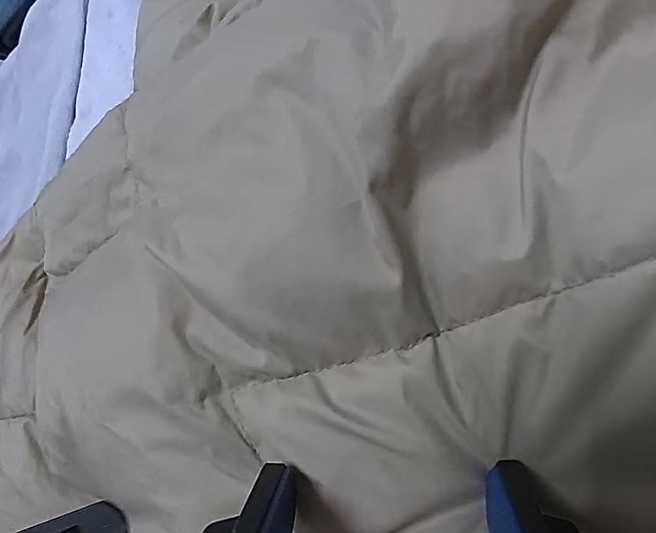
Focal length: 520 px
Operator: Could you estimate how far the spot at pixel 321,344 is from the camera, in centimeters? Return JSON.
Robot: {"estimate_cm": 12}
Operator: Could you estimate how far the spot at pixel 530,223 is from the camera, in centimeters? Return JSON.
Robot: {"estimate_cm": 10}
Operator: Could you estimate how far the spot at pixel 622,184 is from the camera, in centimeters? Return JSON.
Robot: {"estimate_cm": 9}
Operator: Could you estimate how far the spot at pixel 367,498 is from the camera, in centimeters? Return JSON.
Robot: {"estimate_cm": 11}
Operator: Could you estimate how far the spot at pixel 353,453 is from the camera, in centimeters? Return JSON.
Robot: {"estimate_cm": 11}
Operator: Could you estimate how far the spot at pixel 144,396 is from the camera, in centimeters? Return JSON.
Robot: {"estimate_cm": 15}
